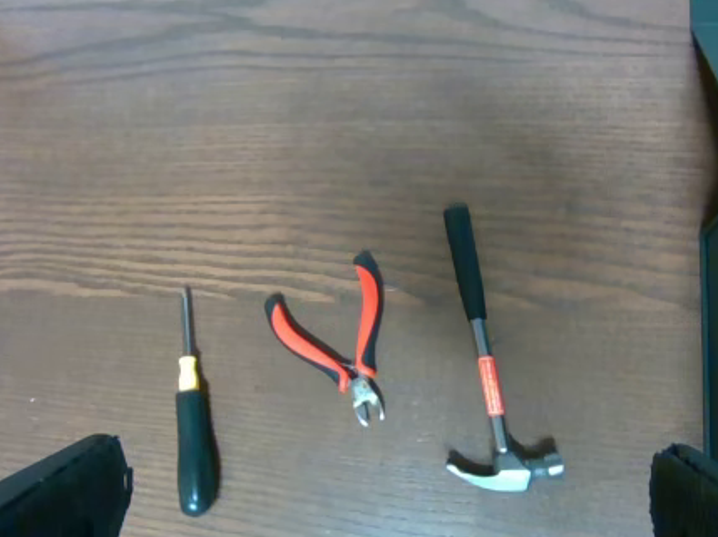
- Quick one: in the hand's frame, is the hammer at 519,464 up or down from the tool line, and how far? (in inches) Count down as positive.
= 6.3
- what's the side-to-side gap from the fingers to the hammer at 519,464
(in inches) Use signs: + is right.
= 2.9
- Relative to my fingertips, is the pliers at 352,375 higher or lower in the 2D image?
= higher
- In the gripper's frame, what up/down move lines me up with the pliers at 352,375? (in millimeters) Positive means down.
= 138
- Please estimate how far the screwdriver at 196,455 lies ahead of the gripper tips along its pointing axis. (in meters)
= 0.187
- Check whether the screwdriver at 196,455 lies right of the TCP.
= no
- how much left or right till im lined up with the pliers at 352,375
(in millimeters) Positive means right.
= -25
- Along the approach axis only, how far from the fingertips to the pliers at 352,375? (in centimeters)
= 21.6
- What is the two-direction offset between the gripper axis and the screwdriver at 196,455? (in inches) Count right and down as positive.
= -4.8, 7.1
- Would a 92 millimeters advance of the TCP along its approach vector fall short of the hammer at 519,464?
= yes
